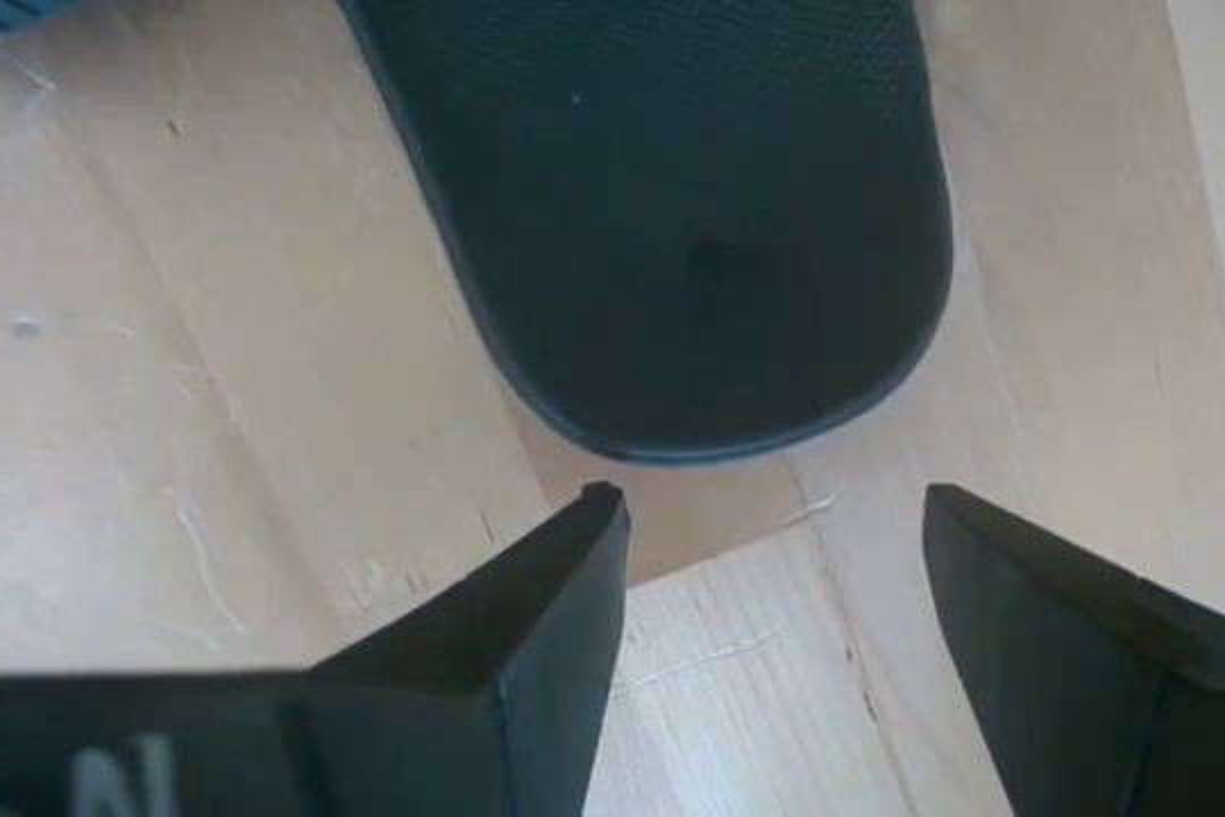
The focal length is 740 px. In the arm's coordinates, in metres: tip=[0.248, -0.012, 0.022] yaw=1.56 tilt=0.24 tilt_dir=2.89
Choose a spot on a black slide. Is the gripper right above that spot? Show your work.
Black slide: at (674, 148)
Spot straight below the gripper: (763, 481)
Offset right in the image ≈ -0.017 m
Offset up in the image ≈ 0.061 m
Image right, in the arm's axes = (cos(yaw), sin(yaw)) = (cos(1.56), sin(1.56)) = (0.011, 1.000)
Image up, in the arm's axes = (-sin(yaw), cos(yaw)) = (-1.000, 0.011)
Move = offset right × image right + offset up × image up = -0.017 × (0.011, 1.000) + 0.061 × (-1.000, 0.011) = (-0.061, -0.016) m
Goal = tip + move = (0.248, -0.012) + (-0.061, -0.016) = (0.187, -0.028) m
Length of the move = √((-0.061)² + (-0.016)²) = 0.063 m
Lined up (within 0.02 m)? 0.063 ≥ 0.02, so no
